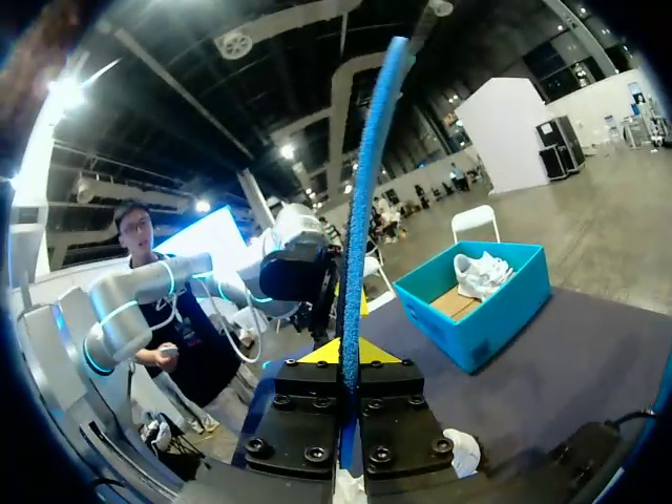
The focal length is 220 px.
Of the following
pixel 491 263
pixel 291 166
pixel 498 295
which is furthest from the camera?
pixel 291 166

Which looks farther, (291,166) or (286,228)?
(291,166)

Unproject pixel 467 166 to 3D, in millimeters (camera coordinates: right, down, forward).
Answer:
(3723, -2924, 5909)

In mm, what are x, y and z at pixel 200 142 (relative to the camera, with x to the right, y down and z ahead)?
(-3716, -2859, 3956)

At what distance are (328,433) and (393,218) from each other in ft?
21.108

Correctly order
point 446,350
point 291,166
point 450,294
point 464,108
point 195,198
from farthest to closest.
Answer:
1. point 291,166
2. point 195,198
3. point 464,108
4. point 450,294
5. point 446,350

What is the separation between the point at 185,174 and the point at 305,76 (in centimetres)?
411.1

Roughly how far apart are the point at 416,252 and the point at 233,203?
5699 millimetres

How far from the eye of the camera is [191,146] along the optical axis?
3882 millimetres

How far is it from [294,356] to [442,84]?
7.697 m

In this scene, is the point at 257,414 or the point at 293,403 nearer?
the point at 293,403

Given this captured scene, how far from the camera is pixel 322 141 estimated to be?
6.669 meters

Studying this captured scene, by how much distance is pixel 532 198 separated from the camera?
10.331 ft

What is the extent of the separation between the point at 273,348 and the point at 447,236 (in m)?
3.782

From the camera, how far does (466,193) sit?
6.072 meters

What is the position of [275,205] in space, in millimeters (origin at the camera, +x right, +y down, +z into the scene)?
(-2475, -1745, 6857)

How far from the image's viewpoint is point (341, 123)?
5873 mm

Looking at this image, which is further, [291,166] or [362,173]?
[291,166]

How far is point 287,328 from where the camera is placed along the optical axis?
388.2cm

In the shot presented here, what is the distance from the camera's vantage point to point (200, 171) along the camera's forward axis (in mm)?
4870

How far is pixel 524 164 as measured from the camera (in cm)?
366.8

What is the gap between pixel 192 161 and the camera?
4329 mm

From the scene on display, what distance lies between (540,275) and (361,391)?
0.515m
